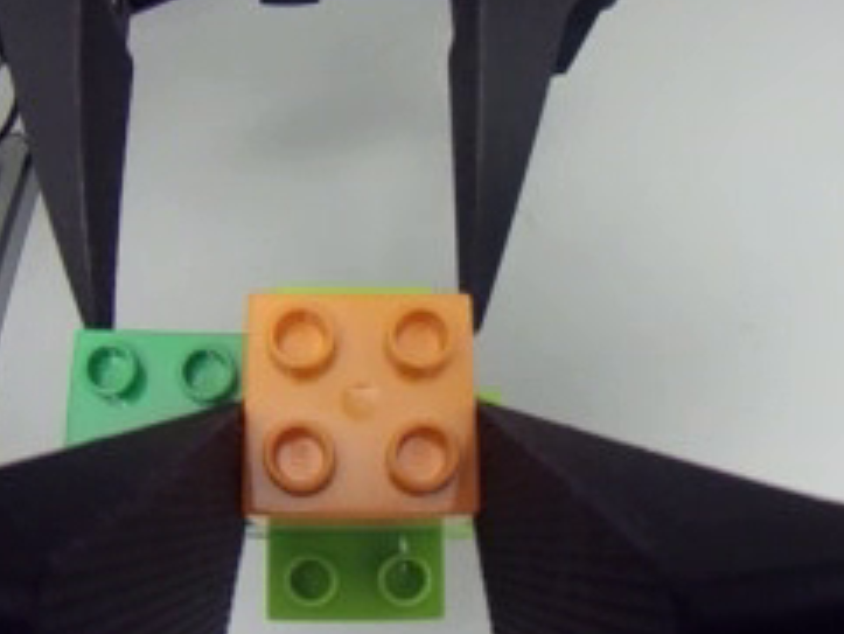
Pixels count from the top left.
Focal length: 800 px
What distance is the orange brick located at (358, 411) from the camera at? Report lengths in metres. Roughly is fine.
roughly 0.11m

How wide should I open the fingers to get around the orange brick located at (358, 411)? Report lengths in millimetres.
roughly 33mm

